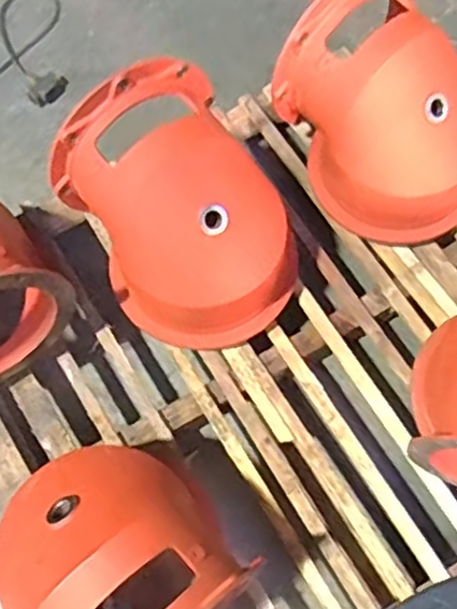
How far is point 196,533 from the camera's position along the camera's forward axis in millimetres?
991

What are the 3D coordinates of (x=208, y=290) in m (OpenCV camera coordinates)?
(-0.036, -0.023, 1.335)

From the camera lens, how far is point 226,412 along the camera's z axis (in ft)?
4.54

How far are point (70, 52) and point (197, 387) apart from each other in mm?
1105

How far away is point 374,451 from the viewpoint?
145.6cm

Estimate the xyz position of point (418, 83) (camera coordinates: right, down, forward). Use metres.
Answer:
(0.339, -0.389, 1.282)

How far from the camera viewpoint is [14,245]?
125.0cm

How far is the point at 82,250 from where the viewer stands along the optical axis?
1597mm

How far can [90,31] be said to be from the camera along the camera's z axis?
6.658 feet

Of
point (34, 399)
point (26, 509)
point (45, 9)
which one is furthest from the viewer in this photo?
point (45, 9)

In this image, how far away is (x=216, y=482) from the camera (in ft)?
4.65

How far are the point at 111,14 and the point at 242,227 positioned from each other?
1.03 meters

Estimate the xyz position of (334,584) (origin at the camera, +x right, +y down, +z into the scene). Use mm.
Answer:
(190, 503, 1234)

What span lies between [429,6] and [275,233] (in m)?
1.07

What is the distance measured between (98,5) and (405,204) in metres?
1.12

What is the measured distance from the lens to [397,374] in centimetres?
140.2

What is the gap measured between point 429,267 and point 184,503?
0.74m

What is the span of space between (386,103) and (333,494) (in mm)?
721

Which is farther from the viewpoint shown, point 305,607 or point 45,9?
point 45,9

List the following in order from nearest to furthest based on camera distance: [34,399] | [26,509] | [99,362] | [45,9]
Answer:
[26,509]
[34,399]
[99,362]
[45,9]

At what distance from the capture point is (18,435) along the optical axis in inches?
56.75

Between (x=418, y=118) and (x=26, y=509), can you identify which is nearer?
(x=26, y=509)
